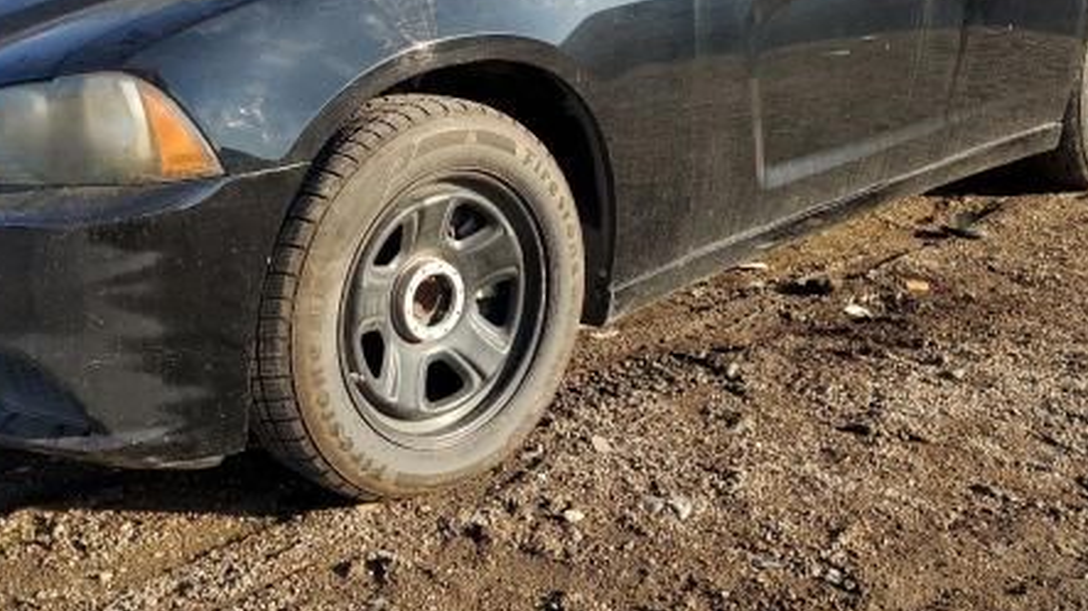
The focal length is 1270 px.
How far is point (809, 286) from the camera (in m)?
3.930
